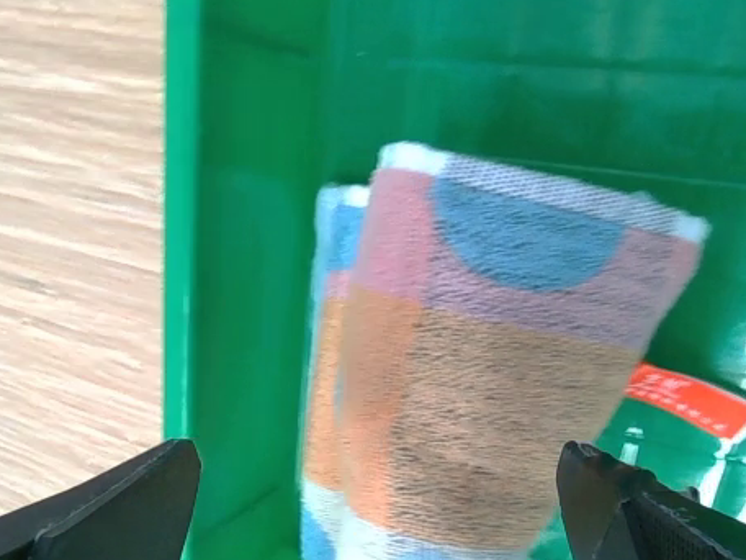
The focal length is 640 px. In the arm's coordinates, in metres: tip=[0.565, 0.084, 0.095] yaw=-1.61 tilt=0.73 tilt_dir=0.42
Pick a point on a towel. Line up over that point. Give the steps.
Towel: at (511, 292)
Spot straight below the gripper: (397, 431)
Gap right in the picture ≈ 0.027 m
Gap up in the picture ≈ 0.037 m
Picture right, in the arm's axes = (cos(yaw), sin(yaw)) = (cos(-1.61), sin(-1.61)) = (-0.039, -0.999)
Picture up, in the arm's axes = (-sin(yaw), cos(yaw)) = (0.999, -0.039)
Move = gap right × picture right + gap up × picture up = 0.027 × (-0.039, -0.999) + 0.037 × (0.999, -0.039) = (0.036, -0.028) m
New position = tip + move = (0.565, 0.084) + (0.036, -0.028) = (0.601, 0.056) m
Distance to move = √(0.036² + (-0.028)²) = 0.046 m
Lined up before moving (within 0.02 m)? 0.046 ≥ 0.02, so no
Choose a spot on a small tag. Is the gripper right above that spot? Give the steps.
Small tag: at (722, 415)
Spot straight below the gripper: (397, 431)
Gap right in the picture ≈ 0.080 m
Gap up in the picture ≈ -0.001 m
Picture right, in the arm's axes = (cos(yaw), sin(yaw)) = (cos(-1.61), sin(-1.61)) = (-0.039, -0.999)
Picture up, in the arm's axes = (-sin(yaw), cos(yaw)) = (0.999, -0.039)
Move = gap right × picture right + gap up × picture up = 0.080 × (-0.039, -0.999) + (-0.001) × (0.999, -0.039) = (-0.004, -0.080) m
New position = tip + move = (0.565, 0.084) + (-0.004, -0.080) = (0.561, 0.004) m
Distance to move = √((-0.004)² + (-0.080)²) = 0.080 m
Lined up (within 0.02 m)? 0.080 ≥ 0.02, so no
